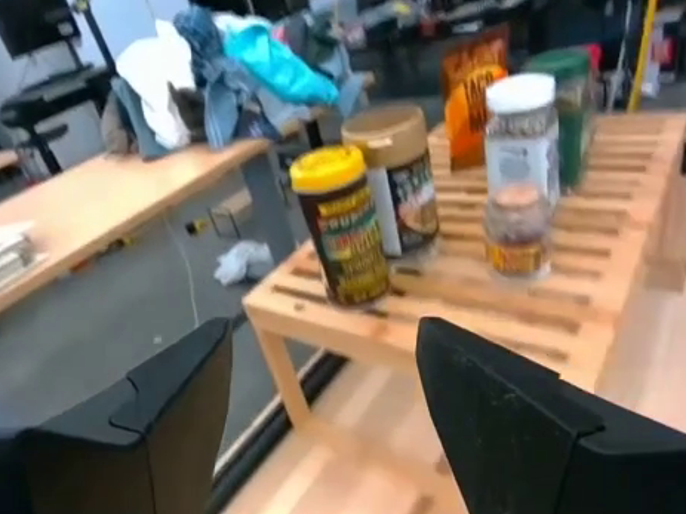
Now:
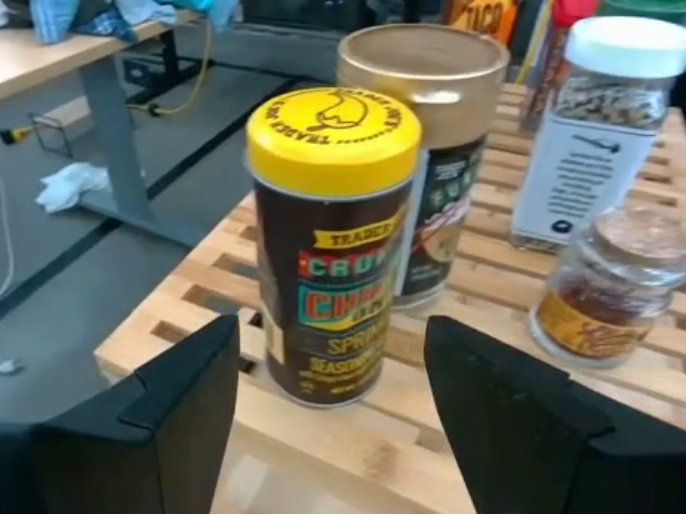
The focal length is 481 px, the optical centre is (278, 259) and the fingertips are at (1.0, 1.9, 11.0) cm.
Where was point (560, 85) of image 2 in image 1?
[488, 122]
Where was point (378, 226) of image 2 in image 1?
[347, 203]
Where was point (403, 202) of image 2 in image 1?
[359, 191]
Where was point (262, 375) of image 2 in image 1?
[327, 302]
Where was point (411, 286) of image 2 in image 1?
[405, 248]
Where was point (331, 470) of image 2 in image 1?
[354, 336]
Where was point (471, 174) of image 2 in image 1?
[419, 178]
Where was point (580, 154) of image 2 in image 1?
[507, 160]
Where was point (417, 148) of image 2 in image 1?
[363, 165]
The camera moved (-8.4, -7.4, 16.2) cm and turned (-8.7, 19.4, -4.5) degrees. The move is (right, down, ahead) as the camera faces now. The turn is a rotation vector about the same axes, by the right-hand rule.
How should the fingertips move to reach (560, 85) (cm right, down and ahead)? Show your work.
Same point in image 1: (488, 122)
Lens distortion: small
Without the rotation = (488, 122) rotated by (8.7, -19.4, 4.5) degrees = (331, 65)
Parallax in x = 331 - 560 = -229 px
Pixels from centre = 331 - 278 = 53 px
Depth = (focal length · move right - pixels from centre · move ahead) / parallax = (481 · (-8.4) - 53 · 16.2) / (-229) = (-4040.4 - 858.6) / (-229) = -4899 / (-229) = 21.4 cm
Right of the camera ≈ 12.8 cm
Down from the camera ≈ -7.9 cm
Offset = (right, down, depth) - fingertips = (12.8, -7.9, 21.4) - (1.0, 1.9, 11.0) = (11.8, -9.8, 10.4) cm
Between the fingers? no
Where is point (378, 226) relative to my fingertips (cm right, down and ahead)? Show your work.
Same point in image 1: (347, 203)
Lens distortion: small
Without the rotation = (347, 203) rotated by (8.7, -19.4, 4.5) degrees = (189, 125)
Parallax in x = 189 - 378 = -189 px
Pixels from centre = 189 - 278 = -89 px
Depth = (focal length · move right - pixels from centre · move ahead) / parallax = (481 · (-8.4) - (-89) · 16.2) / (-189) = (-4040.4 - (-1441.8)) / (-189) = -2598.6 / (-189) = 13.7 cm
Right of the camera = (x - centre x) · depth / focal length = (378 - 278) · 13.7 / 481 = 2.8 cm
Down from the camera = (y - centre y) · depth / focal length = (226 - 259) · 13.7 / 481 = -0.9 cm
Offset = (right, down, depth) - fingertips = (2.8, -0.9, 13.7) - (1.0, 1.9, 11.0) = (1.8, -2.8, 2.7) cm
Between the fingers? no
